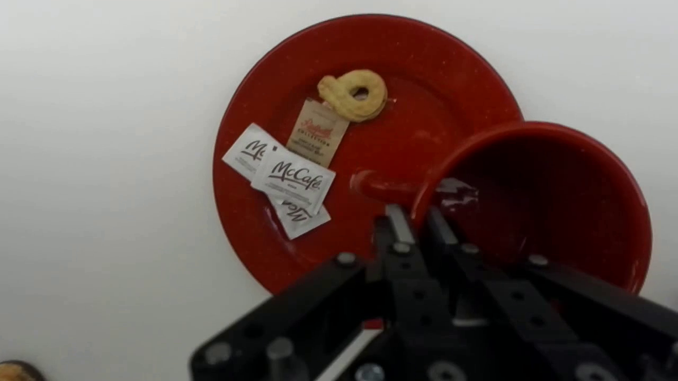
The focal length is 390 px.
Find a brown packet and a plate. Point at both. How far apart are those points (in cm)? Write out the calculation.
Brown packet: pixel (319, 131), depth ≈ 32.9 cm
Plate: pixel (451, 98), depth ≈ 30.2 cm
Difference across the image ≈ 10.6 cm
Depth difference = 32.9 - 30.2 = 2.7 cm
Total distance = √(difference across the image² + depth difference²) = √(10.6² + 2.7²) = 10.9 cm
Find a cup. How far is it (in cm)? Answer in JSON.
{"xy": [533, 188], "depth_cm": 20.0}
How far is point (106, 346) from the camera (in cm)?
40.5
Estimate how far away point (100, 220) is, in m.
0.377
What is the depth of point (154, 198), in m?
0.365
